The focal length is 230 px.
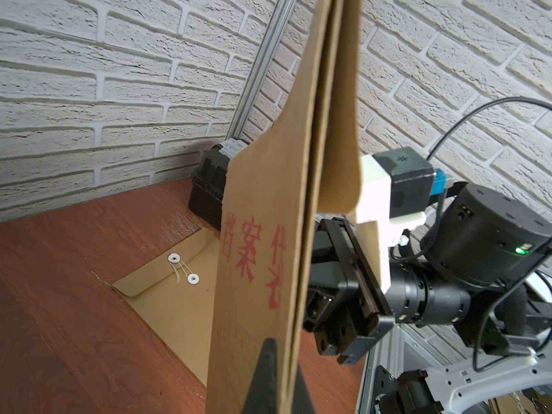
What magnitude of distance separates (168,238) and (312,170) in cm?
54.7

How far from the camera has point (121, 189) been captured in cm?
59.4

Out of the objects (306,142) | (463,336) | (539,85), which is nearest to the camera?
(306,142)

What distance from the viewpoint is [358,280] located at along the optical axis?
0.177 meters

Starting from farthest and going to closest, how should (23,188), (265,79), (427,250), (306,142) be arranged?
(265,79), (23,188), (427,250), (306,142)

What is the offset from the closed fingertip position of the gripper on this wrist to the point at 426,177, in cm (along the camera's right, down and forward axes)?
(9.6, -7.1, 5.6)

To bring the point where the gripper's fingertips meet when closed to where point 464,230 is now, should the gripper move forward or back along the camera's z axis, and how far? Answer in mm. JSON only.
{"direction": "forward", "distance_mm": 84}

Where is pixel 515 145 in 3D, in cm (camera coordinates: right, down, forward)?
(51.8, -12.4, 49.9)

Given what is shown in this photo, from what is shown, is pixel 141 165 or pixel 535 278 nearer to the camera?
pixel 535 278

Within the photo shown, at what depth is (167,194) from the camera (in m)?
0.648

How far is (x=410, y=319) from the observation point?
0.209 metres

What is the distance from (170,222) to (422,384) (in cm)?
62.7

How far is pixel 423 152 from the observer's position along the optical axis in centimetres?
58.3

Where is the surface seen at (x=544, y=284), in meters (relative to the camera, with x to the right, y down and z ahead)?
(0.293, 0.079, 0.247)

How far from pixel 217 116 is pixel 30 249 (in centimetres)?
51.8

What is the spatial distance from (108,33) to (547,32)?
0.779 m

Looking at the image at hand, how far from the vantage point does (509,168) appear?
51.3 centimetres

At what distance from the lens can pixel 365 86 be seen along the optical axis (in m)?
0.603

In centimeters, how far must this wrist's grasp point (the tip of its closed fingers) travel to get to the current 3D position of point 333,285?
8.1

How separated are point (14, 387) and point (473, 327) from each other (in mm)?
536

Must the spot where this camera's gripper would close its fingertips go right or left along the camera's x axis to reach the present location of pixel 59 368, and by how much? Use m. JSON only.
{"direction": "left", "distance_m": 0.301}

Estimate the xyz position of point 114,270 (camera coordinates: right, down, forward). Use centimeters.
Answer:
(-30.5, 11.4, 44.2)

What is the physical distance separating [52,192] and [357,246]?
58.2 cm

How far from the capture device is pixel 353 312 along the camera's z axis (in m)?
0.169

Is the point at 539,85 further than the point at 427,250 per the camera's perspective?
Yes

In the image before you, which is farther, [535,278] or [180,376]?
[180,376]

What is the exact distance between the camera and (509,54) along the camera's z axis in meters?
0.466
